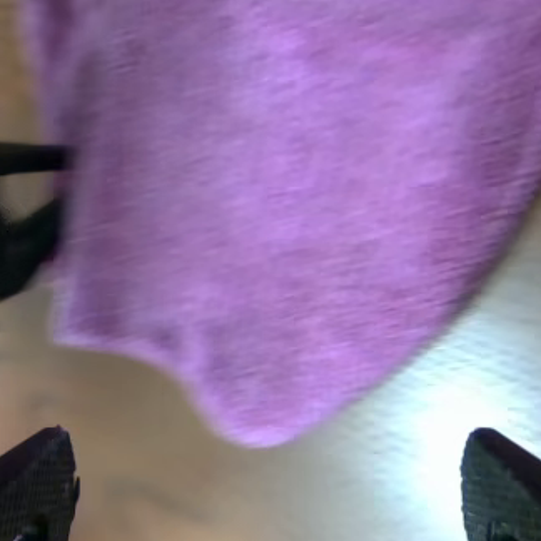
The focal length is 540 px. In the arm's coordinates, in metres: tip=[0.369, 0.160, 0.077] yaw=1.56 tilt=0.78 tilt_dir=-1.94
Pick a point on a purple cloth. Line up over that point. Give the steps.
Purple cloth: at (309, 117)
Spot straight below the gripper: (470, 352)
Gap right in the image ≈ -0.057 m
Gap up in the image ≈ 0.069 m
Image right, in the arm's axes = (cos(yaw), sin(yaw)) = (cos(1.56), sin(1.56)) = (0.011, 1.000)
Image up, in the arm's axes = (-sin(yaw), cos(yaw)) = (-1.000, 0.011)
Move = gap right * image right + gap up * image up = -0.057 * (0.011, 1.000) + 0.069 * (-1.000, 0.011) = (-0.070, -0.056) m
New position = tip + move = (0.369, 0.160) + (-0.070, -0.056) = (0.299, 0.104) m
Length of the move = sqrt((-0.070)^2 + (-0.056)^2) = 0.090 m
Already lined up (within 0.02 m)? 0.090 >= 0.02, so no
